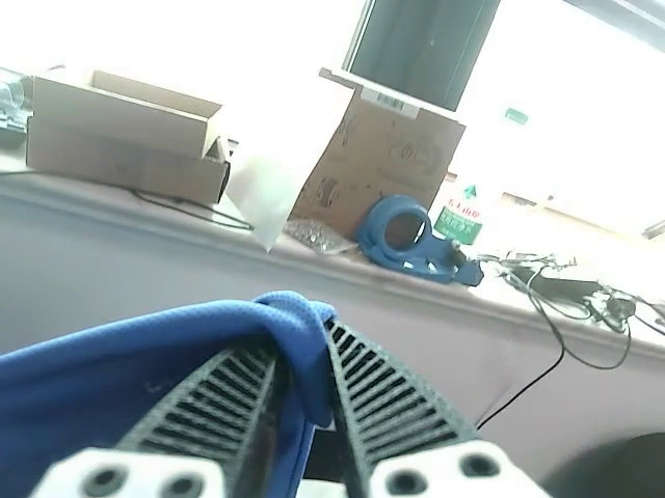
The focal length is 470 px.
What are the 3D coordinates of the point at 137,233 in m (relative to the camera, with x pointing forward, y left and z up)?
(0.514, 0.206, 0.009)

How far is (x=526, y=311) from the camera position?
0.669 metres

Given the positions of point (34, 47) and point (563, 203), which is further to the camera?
point (563, 203)

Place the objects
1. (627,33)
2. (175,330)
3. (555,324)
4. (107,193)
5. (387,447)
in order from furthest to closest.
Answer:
(627,33) > (555,324) > (107,193) > (175,330) > (387,447)

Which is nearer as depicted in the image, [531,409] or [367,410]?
[367,410]

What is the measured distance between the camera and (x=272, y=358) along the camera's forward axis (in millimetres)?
108

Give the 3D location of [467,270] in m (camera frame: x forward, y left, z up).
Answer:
(0.637, -0.189, -0.038)

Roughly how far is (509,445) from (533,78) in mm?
738

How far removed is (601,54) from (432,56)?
439 mm

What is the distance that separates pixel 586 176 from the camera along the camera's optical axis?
1.114 metres

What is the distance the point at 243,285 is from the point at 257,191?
11.3 cm

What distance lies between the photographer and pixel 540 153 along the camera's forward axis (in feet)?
3.524

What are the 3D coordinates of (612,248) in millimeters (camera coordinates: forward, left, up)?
(1100, -662, -14)

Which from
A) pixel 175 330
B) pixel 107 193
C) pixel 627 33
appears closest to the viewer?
pixel 175 330

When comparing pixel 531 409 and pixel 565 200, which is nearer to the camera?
pixel 531 409

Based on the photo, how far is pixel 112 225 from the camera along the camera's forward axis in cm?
50.5

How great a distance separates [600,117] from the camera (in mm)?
1072

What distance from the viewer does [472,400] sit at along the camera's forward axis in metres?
0.723

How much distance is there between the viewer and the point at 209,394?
94mm

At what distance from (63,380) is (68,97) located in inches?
16.34

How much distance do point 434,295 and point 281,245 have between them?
0.721ft

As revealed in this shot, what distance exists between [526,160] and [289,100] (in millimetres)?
708

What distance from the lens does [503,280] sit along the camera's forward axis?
2.414 feet
